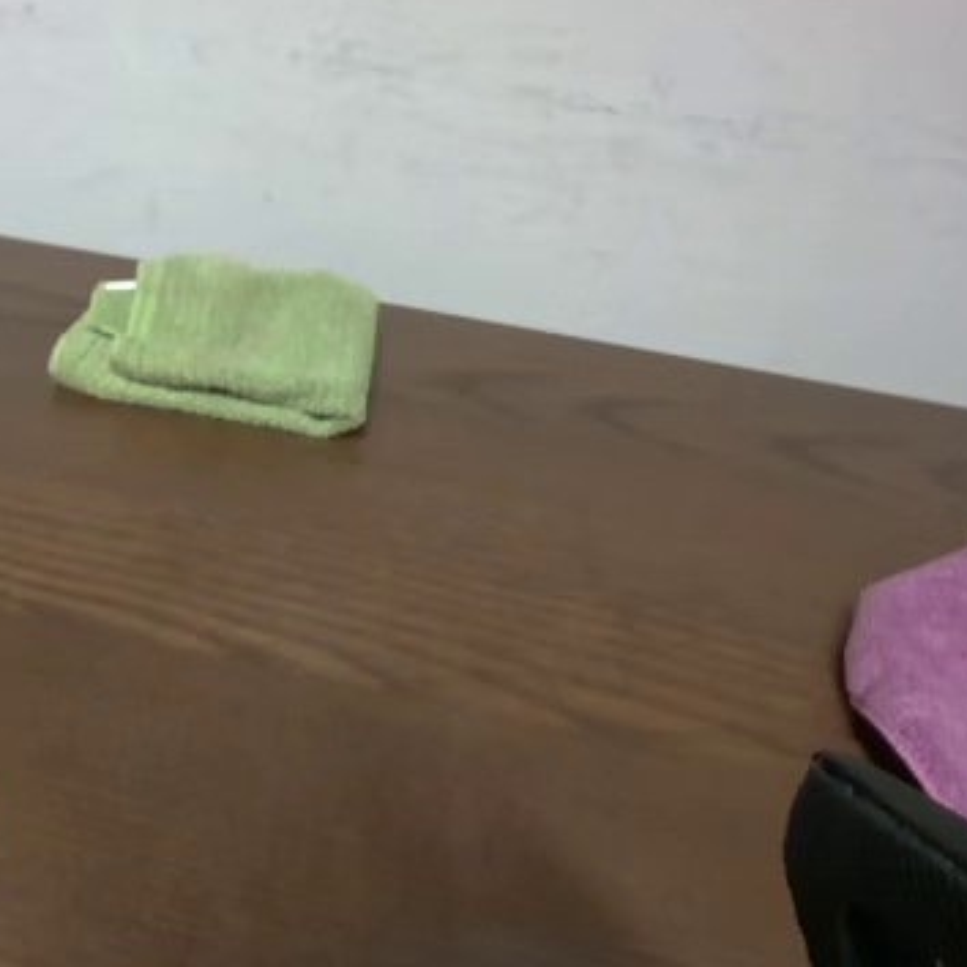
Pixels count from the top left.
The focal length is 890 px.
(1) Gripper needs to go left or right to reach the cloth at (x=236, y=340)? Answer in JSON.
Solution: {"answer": "left"}
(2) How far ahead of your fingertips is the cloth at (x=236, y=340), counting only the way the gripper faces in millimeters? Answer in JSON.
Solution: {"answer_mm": 395}
